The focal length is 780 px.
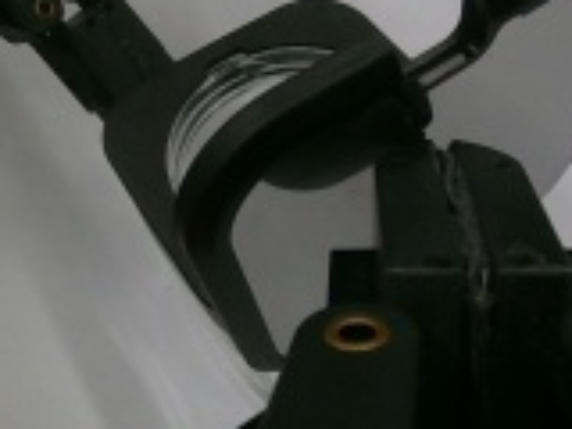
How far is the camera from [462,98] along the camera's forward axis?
0.124m

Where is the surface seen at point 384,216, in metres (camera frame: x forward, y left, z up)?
(0.090, -0.012, 0.000)

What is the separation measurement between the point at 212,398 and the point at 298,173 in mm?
142

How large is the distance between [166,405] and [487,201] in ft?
0.562

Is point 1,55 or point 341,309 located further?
point 1,55

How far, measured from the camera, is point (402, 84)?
4.25 inches

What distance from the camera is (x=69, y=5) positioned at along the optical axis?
8.53 inches

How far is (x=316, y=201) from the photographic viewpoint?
4.82 inches

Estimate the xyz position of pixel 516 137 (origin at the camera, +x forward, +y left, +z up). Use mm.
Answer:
(156, -48, 16)

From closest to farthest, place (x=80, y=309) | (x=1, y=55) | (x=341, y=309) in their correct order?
(x=341, y=309) < (x=80, y=309) < (x=1, y=55)

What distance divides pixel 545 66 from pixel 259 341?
0.256ft

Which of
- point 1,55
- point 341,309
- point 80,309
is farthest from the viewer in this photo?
point 1,55

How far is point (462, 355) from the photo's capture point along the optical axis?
3.10 inches

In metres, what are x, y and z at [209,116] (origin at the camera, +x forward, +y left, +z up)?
(0.180, 0.017, 0.023)

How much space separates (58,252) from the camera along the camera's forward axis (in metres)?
0.269

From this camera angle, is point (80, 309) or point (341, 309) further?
point (80, 309)

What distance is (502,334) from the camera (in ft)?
0.247

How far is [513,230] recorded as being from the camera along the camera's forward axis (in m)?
0.082

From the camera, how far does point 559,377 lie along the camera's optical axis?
0.069 m

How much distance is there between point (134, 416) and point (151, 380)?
0.036 feet

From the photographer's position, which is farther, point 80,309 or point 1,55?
point 1,55

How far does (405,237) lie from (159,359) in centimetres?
17.5
